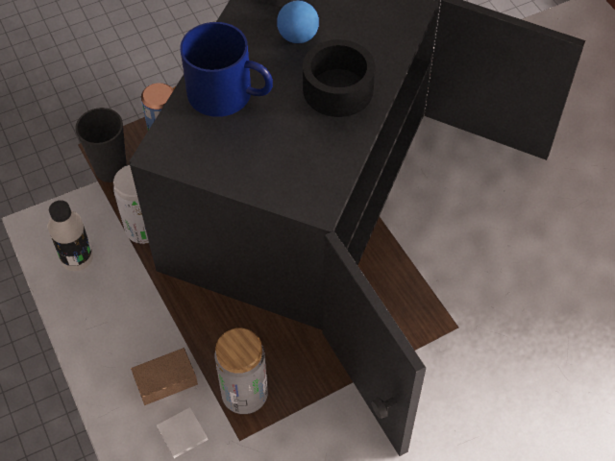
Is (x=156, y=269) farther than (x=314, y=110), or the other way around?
(x=156, y=269)

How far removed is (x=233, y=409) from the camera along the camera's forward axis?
1.426 meters

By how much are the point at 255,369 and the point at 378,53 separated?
47.8 centimetres

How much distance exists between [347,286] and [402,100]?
0.405 metres

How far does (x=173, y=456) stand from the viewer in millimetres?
1398

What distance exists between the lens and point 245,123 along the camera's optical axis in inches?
54.29

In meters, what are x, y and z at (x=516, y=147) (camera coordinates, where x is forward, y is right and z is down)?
(1.686, 0.345, -0.137)

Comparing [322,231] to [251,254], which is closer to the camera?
[322,231]

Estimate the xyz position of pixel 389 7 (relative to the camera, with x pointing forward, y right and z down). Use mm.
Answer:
(1498, 120, -328)

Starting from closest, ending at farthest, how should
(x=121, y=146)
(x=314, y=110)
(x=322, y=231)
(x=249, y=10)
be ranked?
(x=322, y=231) < (x=314, y=110) < (x=249, y=10) < (x=121, y=146)

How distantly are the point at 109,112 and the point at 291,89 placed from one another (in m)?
0.346

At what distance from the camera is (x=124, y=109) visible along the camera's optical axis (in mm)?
2824

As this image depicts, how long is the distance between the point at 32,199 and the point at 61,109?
307mm

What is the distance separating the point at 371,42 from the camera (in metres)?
1.459

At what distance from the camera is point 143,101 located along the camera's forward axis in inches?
62.29

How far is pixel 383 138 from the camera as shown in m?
1.529

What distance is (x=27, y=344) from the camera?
242.8 centimetres

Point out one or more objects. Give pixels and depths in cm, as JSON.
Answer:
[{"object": "jar", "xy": [241, 371], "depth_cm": 132.2}, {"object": "cup", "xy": [99, 132], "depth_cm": 163.4}]
